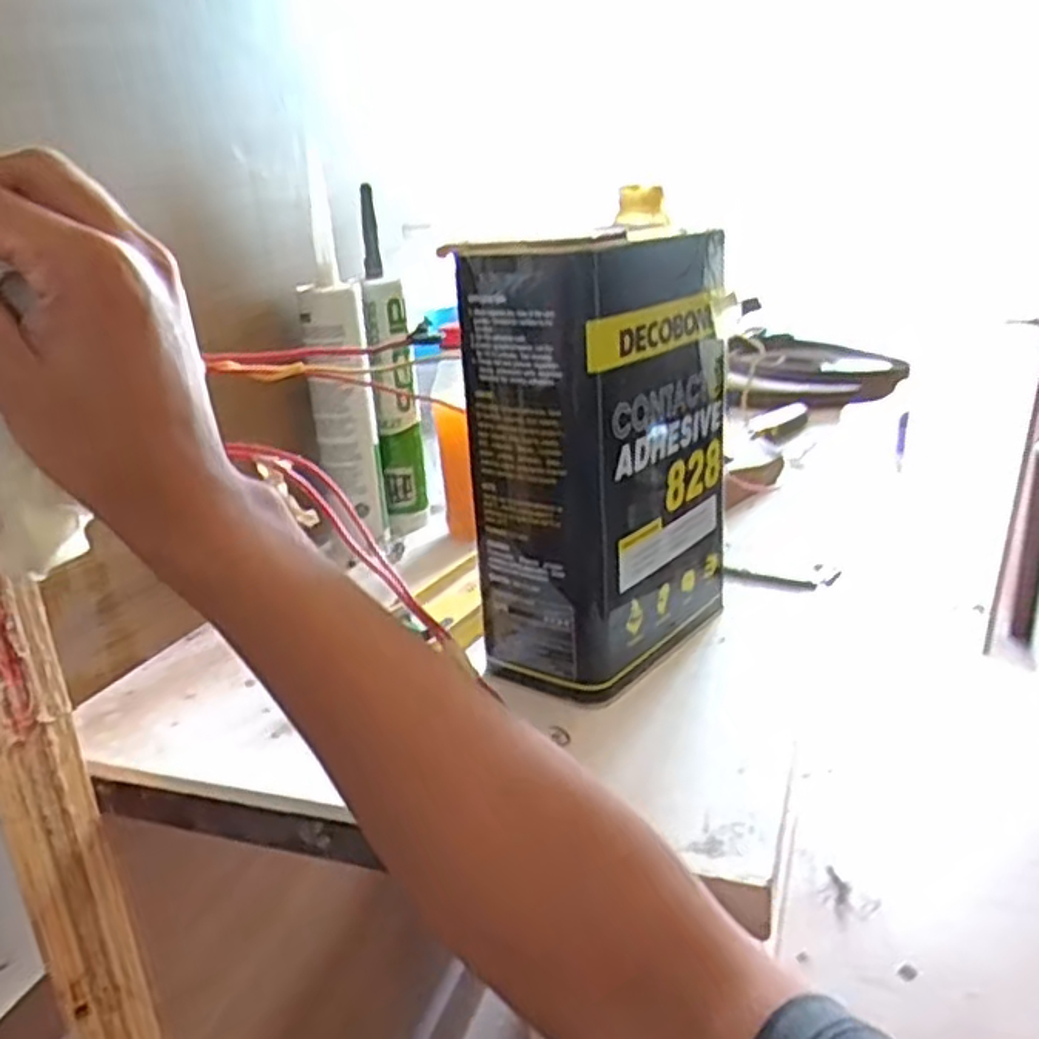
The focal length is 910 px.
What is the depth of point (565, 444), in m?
0.481
